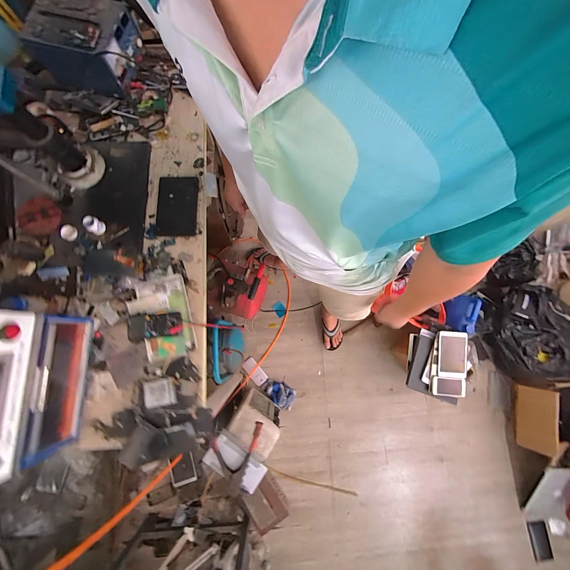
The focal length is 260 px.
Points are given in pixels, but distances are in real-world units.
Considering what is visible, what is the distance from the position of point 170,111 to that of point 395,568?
2.107 m

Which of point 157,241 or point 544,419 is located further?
point 544,419

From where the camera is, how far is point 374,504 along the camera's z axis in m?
1.278

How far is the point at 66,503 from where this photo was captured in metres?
1.247

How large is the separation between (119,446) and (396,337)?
114.7 cm

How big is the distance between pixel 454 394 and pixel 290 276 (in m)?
0.936

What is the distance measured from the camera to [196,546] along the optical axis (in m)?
1.206

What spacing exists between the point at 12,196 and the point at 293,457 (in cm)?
151.1

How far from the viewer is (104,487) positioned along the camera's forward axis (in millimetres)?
1232

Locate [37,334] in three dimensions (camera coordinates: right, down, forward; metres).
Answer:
(-0.478, 0.096, 0.499)

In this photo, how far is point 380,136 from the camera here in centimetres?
16.7

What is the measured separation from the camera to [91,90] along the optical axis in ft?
2.442

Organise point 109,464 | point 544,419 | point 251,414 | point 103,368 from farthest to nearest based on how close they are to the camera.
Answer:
point 109,464 > point 544,419 > point 251,414 > point 103,368

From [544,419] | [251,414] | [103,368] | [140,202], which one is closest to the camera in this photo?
[103,368]

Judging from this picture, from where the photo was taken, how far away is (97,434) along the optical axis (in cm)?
62.9

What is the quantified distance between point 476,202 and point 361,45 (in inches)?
4.68

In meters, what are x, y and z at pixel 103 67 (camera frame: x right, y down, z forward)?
(-0.519, -0.625, 0.739)

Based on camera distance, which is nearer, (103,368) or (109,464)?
(103,368)

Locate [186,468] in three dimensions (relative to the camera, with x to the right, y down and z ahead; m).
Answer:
(-0.496, 0.926, 1.298)

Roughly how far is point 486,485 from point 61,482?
2155mm

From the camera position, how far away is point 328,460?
4.280ft

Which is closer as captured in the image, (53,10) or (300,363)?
(53,10)

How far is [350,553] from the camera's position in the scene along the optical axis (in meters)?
1.233
